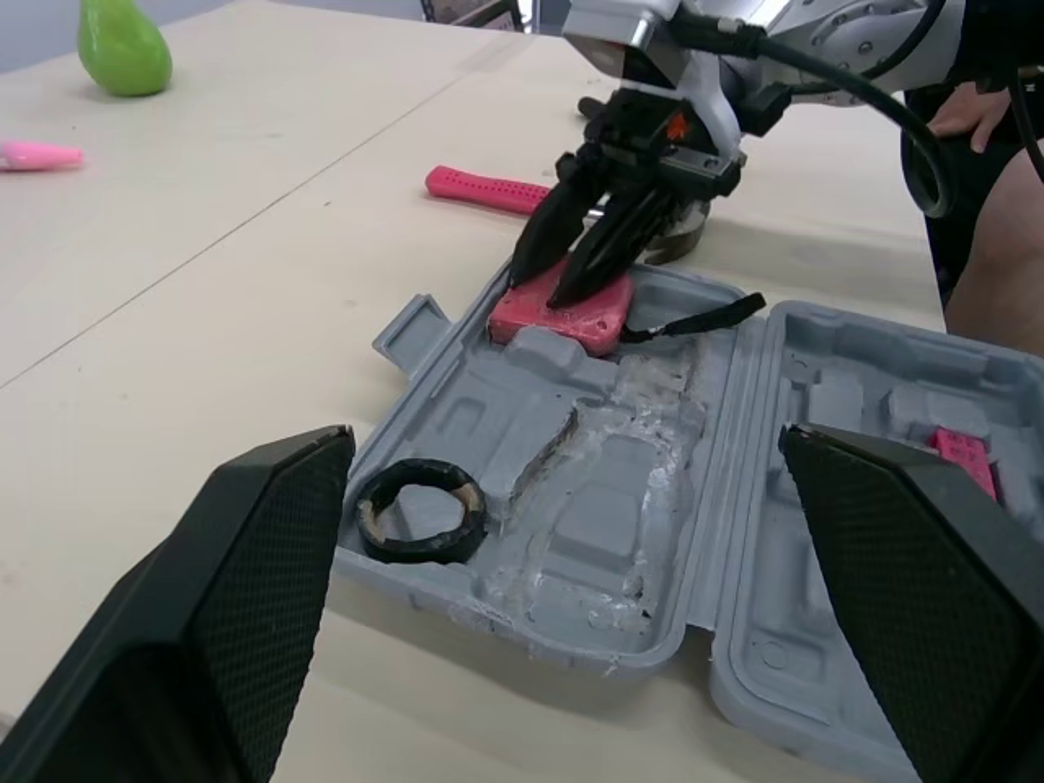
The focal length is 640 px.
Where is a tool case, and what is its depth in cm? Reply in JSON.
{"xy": [646, 521], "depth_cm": 21.8}
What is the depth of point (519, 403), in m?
0.257
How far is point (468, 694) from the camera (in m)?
0.181
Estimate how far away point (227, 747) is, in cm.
6.4
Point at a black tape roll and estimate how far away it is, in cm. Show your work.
Location: (454, 545)
Edge pixels: (358, 511), (485, 511)
Size in the image = 485 - 358 = 127 px
Actual size ≈ 4.1 cm
Distance = focal length * actual size / size in the image = 640 * 4.1 / 127 = 20.7 cm
